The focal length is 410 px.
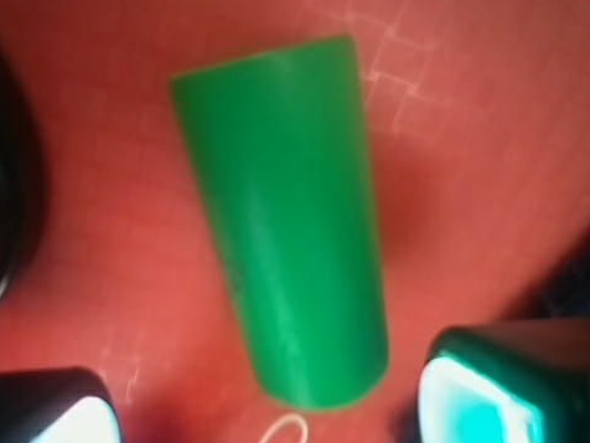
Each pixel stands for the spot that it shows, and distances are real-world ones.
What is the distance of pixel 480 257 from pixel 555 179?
23 mm

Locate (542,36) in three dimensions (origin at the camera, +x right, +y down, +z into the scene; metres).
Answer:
(0.048, -0.036, 0.079)

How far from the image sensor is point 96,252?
86 millimetres

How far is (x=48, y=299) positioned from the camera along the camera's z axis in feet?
0.288

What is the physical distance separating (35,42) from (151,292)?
0.054 m

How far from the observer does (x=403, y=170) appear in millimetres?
86

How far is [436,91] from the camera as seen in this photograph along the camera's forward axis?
8.1 centimetres

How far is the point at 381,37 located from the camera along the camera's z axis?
0.078 meters

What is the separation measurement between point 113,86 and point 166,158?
1.6 cm

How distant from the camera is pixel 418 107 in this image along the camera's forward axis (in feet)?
0.270

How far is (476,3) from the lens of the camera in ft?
0.252

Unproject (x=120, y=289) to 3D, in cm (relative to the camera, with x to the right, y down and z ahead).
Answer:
(-3.9, 1.5, 8.8)

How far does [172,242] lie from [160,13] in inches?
1.74

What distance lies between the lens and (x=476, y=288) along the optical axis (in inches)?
3.76

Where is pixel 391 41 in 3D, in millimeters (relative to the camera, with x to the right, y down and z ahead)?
(18, -34, 78)

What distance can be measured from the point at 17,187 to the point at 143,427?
66mm

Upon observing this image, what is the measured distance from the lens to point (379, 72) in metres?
0.080
